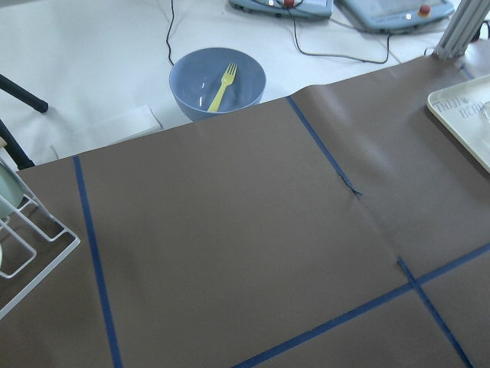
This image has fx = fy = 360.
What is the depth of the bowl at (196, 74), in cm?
74.7
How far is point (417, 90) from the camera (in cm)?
71.5
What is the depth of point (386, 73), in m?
0.738
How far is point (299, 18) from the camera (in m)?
0.990
